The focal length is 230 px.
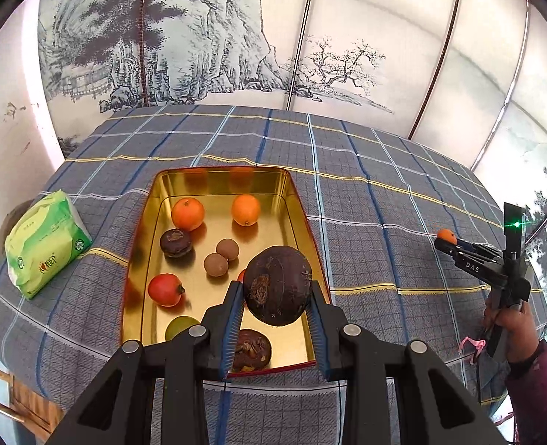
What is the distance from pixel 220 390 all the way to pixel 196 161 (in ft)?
1.069

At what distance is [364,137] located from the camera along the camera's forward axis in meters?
0.549

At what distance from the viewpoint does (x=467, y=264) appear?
204mm

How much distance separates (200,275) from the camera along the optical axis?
232 mm

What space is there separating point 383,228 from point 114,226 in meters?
0.373

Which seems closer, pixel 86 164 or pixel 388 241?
pixel 388 241

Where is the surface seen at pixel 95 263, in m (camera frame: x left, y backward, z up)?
(0.196, -0.190, -0.043)

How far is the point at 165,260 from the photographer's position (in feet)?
0.774

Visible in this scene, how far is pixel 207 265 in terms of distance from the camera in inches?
8.68

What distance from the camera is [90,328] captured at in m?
0.155

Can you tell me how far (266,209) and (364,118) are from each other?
0.633 m

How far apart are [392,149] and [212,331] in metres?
0.625

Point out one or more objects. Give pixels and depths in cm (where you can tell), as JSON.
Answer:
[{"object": "gold-lined red tin", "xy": [221, 182], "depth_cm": 29.8}, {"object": "grey-blue checked tablecloth", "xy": [369, 208], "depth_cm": 34.5}, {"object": "large dark purple-brown fruit", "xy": [279, 285], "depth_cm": 9.5}, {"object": "painted screen wall", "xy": [203, 45], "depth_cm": 50.7}, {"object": "green tissue pack", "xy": [44, 243]}, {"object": "wooden chair", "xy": [15, 396]}]

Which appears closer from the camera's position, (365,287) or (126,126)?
(365,287)

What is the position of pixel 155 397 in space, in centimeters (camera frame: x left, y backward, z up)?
(10.5, -13.6, -15.3)

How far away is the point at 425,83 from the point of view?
0.565 meters

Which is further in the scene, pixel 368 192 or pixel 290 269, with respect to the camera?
pixel 368 192

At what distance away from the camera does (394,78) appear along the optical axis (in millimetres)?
583
